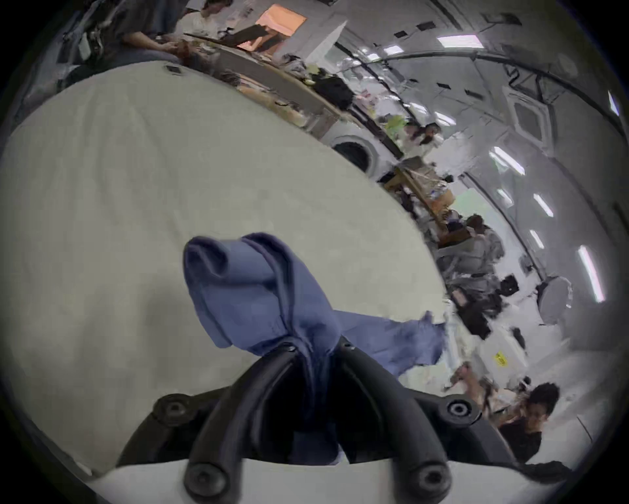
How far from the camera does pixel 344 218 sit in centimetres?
48.9

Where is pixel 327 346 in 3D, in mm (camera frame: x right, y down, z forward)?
(7, 49, 91)

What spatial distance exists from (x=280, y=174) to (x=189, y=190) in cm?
22.5

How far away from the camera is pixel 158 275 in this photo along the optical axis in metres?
0.150

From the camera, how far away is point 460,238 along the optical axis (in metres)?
1.389

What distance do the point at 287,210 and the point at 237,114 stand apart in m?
0.411

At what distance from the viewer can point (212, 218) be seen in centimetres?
22.9

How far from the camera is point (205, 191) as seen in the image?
0.240m

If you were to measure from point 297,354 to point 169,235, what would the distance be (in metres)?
0.199

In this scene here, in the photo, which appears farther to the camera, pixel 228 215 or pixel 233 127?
pixel 233 127

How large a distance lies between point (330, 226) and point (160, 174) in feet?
1.140

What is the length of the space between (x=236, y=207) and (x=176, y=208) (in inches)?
3.71

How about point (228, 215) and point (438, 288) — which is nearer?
point (228, 215)

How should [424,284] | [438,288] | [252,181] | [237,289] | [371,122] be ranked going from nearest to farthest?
1. [237,289]
2. [252,181]
3. [424,284]
4. [438,288]
5. [371,122]

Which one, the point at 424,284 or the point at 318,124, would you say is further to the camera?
the point at 318,124

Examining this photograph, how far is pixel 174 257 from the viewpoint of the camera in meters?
0.171

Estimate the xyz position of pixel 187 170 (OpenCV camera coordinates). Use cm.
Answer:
(-20.2, -13.0, 23.2)

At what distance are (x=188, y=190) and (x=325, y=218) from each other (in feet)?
0.950

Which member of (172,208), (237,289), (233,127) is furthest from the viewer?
(233,127)

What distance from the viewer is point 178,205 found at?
0.651 feet

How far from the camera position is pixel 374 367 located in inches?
2.70

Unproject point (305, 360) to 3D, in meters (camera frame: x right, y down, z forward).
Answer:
(-0.005, 0.055, 0.085)

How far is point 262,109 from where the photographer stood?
0.622 meters
